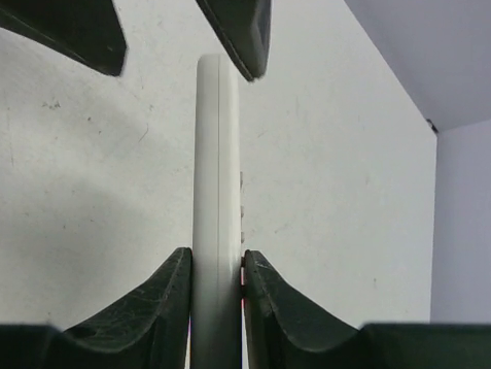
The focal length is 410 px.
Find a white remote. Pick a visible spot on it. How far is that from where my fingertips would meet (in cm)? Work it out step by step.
Where the fingertips would meet: at (216, 259), depth ≈ 14.9 cm
White remote: at (216, 342), depth ≈ 12.1 cm
Forward = object depth - fingertip depth = 12.1 - 14.9 = -2.8 cm
Right of the fingertips ≈ 0.1 cm
Down from the fingertips ≈ 2.2 cm
Distance = √(forward² + right² + down²) = √((-2.8)² + 0.1² + 2.2²) = 3.6 cm
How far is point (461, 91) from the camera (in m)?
0.73
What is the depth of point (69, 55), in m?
0.11
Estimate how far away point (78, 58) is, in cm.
11.4
